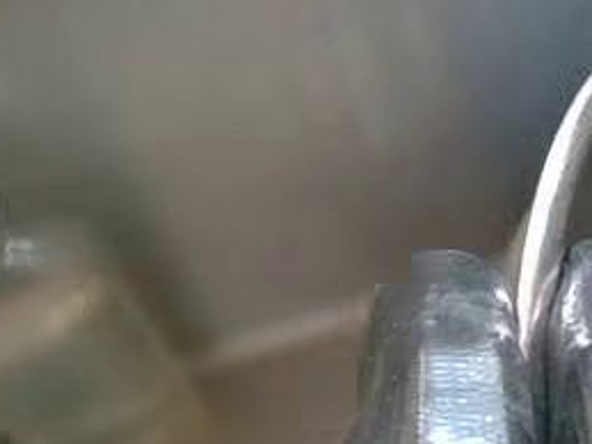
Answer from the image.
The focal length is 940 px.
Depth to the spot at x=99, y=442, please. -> Approximately 43.2 centimeters.
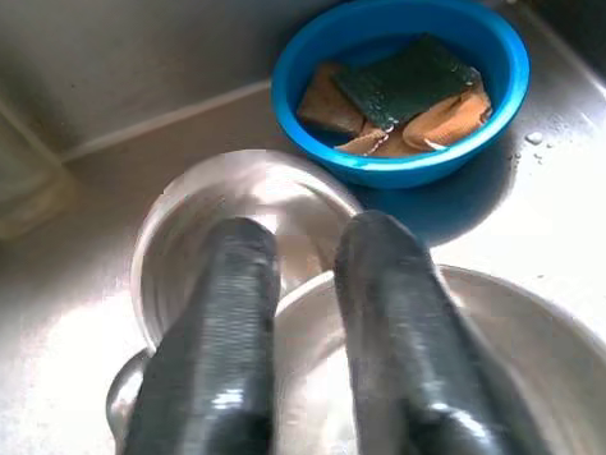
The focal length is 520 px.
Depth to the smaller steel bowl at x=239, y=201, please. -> Approximately 30.4 centimeters.
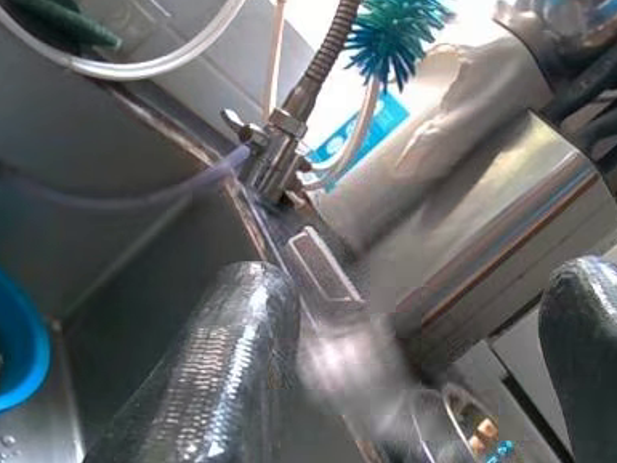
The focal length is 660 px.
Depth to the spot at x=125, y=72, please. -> Approximately 48.7 centimeters.
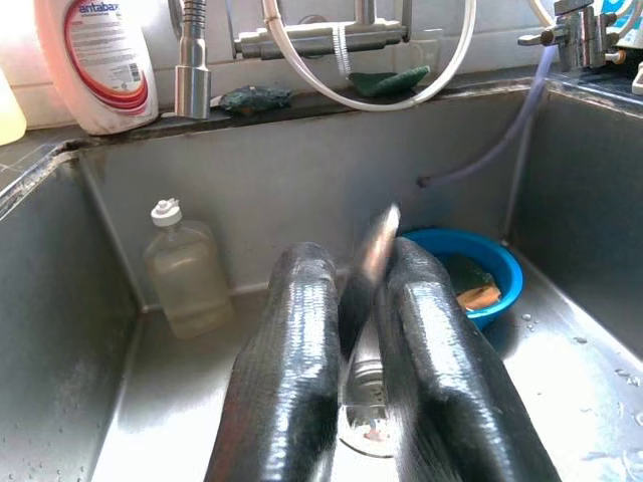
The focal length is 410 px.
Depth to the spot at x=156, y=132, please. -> Approximately 41.2 centimeters.
